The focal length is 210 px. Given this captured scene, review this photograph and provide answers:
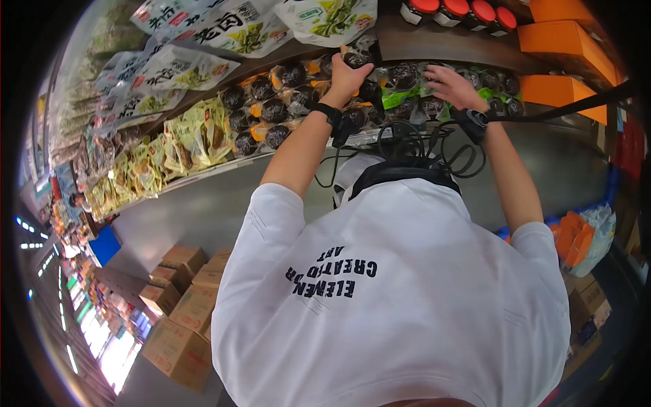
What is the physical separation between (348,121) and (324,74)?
22.2 cm

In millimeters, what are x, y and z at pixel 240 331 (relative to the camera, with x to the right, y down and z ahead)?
(-86, 110, 147)

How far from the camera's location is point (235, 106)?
546mm

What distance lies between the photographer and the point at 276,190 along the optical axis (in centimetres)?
28.7

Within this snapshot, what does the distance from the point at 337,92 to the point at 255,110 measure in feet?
1.065

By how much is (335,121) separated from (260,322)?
356 millimetres

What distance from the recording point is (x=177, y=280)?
1.496 m

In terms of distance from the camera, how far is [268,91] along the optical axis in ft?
1.713

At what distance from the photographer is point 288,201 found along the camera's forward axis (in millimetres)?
283

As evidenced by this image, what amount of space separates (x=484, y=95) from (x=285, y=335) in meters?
0.771

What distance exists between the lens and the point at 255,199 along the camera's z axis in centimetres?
28.7

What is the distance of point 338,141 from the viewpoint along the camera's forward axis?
0.412 meters

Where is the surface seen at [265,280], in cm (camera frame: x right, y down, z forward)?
(-7.2, 7.2, 19.1)

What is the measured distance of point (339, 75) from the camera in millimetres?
384

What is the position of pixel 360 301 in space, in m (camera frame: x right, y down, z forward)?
(0.020, 0.081, 0.168)

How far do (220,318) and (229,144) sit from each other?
64.7 cm

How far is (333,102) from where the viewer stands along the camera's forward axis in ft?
1.197
